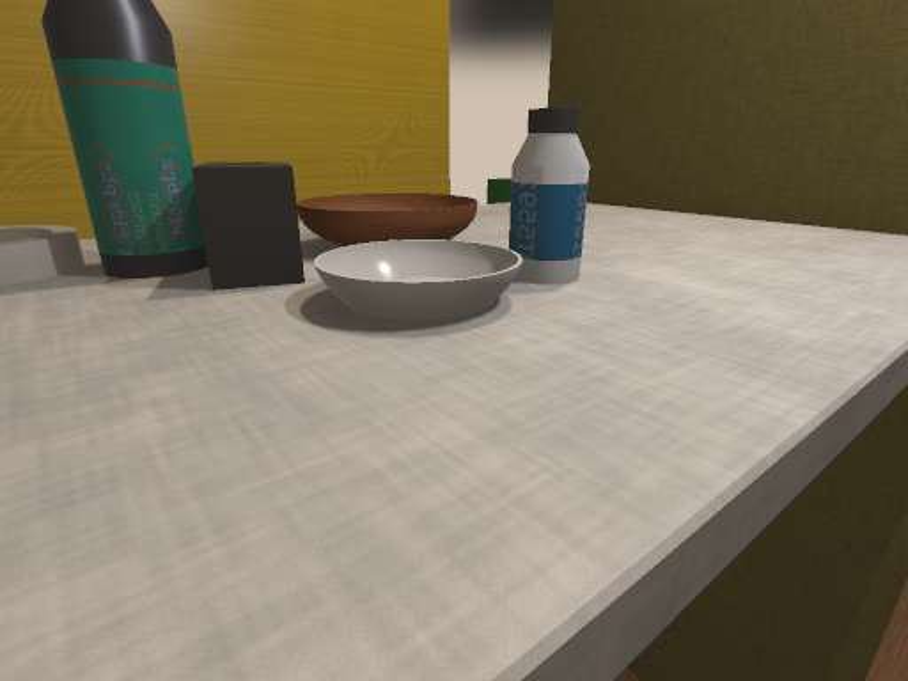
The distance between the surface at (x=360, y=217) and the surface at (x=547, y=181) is 136 mm.
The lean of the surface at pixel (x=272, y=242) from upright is 0 deg.
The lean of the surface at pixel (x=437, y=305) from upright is 37 deg.
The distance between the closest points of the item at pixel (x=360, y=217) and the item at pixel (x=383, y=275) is 36 mm.
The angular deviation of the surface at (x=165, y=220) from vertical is 0 deg.
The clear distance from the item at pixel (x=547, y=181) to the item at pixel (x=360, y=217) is 60 mm.
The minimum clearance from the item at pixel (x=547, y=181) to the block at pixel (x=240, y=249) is 130 mm.
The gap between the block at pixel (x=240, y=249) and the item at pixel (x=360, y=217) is 8 mm.
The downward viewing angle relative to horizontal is 21 deg.
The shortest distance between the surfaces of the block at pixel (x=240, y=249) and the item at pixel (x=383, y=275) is 25 mm.
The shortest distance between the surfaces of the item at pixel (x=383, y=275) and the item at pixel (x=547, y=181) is 14 mm.
